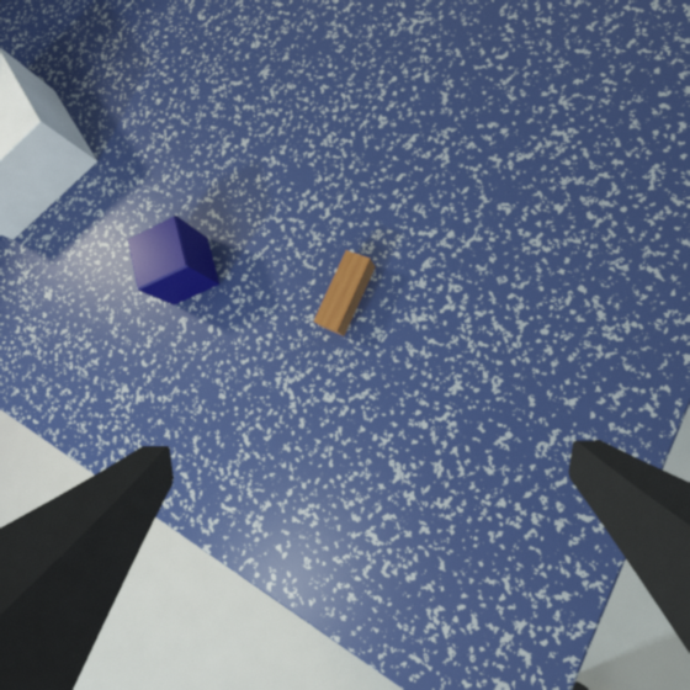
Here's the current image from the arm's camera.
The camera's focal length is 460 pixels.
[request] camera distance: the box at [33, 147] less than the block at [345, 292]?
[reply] no
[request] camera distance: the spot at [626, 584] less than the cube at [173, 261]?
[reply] no
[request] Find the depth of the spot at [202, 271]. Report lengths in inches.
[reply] 15.4
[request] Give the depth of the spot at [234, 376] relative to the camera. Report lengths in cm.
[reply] 39.6
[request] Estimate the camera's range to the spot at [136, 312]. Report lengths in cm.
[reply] 43.9
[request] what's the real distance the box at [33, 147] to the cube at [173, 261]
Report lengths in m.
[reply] 0.213
